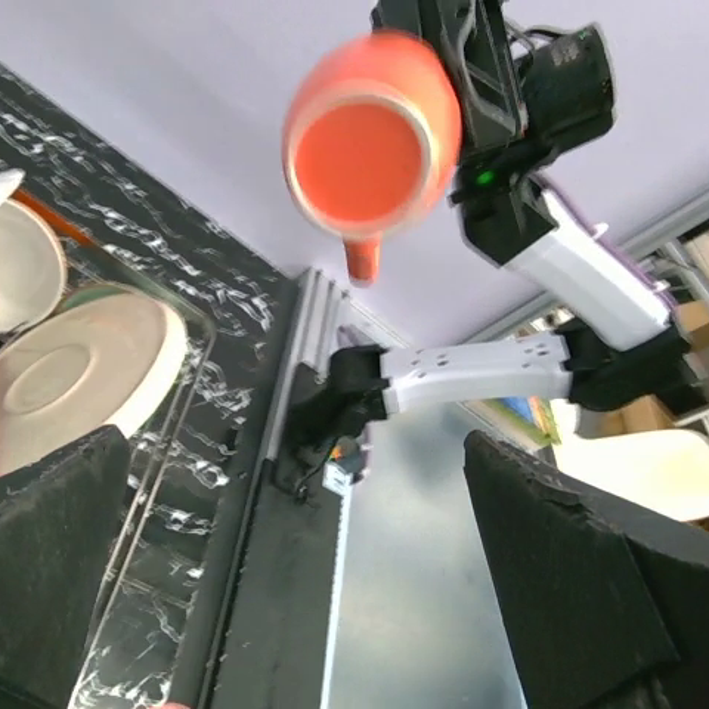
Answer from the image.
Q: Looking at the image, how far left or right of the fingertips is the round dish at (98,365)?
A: Left 5.7 in
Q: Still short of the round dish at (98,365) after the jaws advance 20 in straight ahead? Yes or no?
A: No
